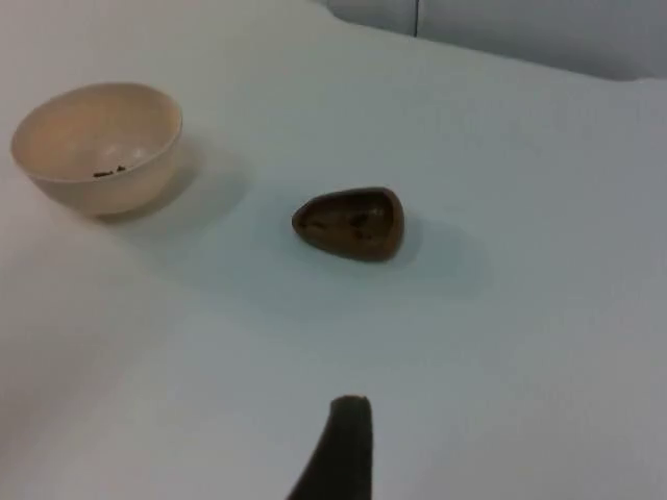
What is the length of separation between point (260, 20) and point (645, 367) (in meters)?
0.62

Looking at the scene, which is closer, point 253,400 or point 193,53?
point 253,400

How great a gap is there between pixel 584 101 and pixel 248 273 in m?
0.41

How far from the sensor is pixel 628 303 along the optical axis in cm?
48.8

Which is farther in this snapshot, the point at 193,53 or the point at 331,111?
the point at 193,53

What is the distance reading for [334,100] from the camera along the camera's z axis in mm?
688

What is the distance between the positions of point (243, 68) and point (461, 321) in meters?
0.42

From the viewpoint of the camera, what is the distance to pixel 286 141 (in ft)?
2.11

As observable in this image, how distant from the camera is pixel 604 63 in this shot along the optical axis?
72.6cm

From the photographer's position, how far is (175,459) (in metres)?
0.42

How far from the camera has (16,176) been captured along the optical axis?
61.8 cm

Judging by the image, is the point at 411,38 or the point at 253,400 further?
the point at 411,38

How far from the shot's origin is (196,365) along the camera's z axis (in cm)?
46.4

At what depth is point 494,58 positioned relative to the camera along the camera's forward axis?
73.4cm

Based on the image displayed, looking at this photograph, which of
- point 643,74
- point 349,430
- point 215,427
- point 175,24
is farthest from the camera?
point 175,24

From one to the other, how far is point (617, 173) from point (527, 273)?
0.527 ft

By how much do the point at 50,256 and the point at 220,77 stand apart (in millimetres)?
298

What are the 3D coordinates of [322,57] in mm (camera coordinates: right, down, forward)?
(-12, -247, 748)

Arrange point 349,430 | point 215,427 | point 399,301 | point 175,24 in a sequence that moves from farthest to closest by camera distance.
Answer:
point 175,24 → point 399,301 → point 215,427 → point 349,430

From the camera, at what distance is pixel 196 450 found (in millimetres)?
419

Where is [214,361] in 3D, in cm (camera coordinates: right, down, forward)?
(-8.6, 6.9, 46.5)

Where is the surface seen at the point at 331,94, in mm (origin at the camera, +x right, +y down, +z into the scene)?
(0, -191, 697)

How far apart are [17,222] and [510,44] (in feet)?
1.88
